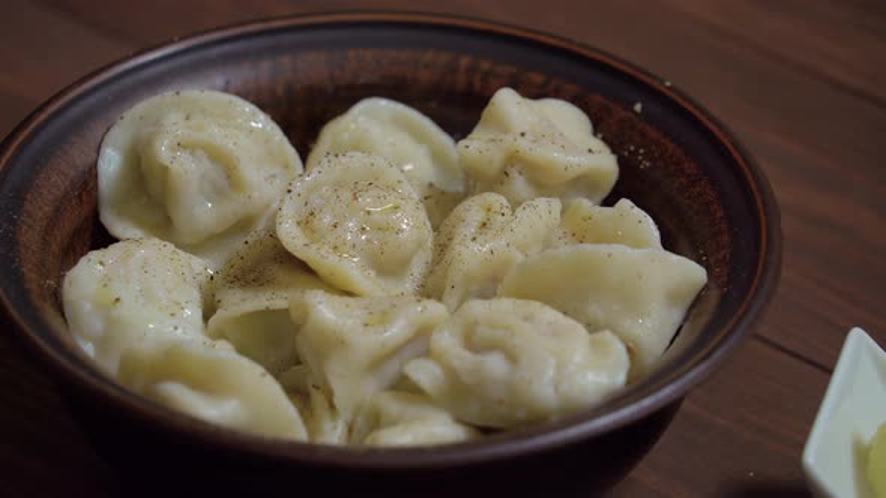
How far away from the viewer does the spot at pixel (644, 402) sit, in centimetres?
About 33.2 cm.
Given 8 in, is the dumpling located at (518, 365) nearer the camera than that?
No.
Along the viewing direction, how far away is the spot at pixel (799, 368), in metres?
About 0.455 m.
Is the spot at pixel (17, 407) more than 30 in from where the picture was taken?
No.
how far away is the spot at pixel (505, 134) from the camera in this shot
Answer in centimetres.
About 44.5 cm.
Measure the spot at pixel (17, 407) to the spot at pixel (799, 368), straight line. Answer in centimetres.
About 22.1 cm.
